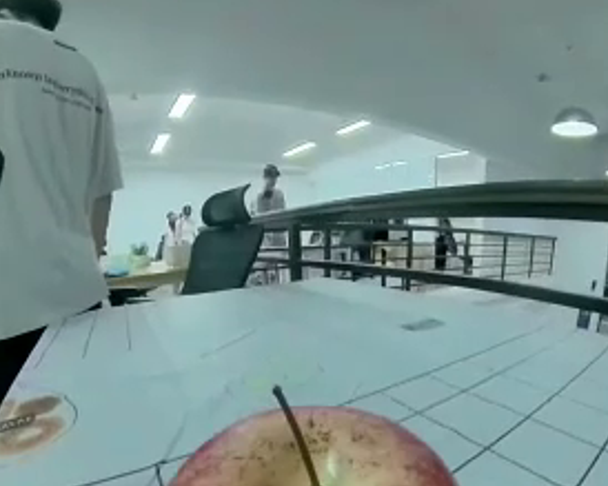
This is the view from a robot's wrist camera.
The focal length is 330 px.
Tell me the distance from the viewpoint to the surface at <413, 309>. (Unit: centimeters) Answer in a sentence.

I'd estimate 62.7cm.

What's the distance to the surface at <185, 433> from the camera position (centimeters)? Tell me briefly.

About 22.5cm.

Tell me the distance from the viewpoint to the surface at <564, 125>. (Unit: centimeters) Tell me briefly.

Roughly 314.0cm from the viewpoint.

